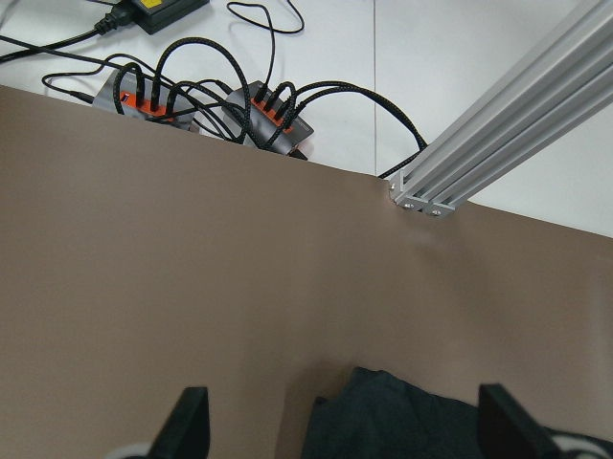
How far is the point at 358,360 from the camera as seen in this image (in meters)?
0.379

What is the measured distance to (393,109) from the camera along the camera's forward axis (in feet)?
1.541

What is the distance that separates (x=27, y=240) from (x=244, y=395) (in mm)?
196

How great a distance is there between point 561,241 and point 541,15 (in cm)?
60.7

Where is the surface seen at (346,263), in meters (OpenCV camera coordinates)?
(0.036, 0.029, 0.412)

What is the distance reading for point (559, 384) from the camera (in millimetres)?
442

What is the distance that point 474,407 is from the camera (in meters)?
0.398

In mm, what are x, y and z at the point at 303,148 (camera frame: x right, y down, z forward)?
(-5, -101, 541)

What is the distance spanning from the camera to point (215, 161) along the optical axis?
0.403 metres

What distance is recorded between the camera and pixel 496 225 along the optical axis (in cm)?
50.0

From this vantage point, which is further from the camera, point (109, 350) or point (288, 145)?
point (288, 145)

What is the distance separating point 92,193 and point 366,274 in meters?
0.244

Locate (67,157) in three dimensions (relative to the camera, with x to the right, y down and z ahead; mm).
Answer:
(-192, -60, 358)

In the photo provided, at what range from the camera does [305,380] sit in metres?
0.355

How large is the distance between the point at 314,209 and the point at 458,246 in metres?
0.163

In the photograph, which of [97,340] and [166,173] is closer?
[97,340]

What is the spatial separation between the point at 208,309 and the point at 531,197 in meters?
0.502

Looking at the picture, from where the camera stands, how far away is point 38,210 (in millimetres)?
335

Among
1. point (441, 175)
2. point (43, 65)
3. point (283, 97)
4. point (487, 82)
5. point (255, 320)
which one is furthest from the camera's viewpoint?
point (487, 82)

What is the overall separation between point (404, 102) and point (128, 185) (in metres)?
0.419

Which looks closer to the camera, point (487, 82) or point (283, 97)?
point (283, 97)

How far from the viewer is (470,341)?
16.82 inches

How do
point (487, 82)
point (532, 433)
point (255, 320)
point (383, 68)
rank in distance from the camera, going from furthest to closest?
1. point (487, 82)
2. point (383, 68)
3. point (255, 320)
4. point (532, 433)
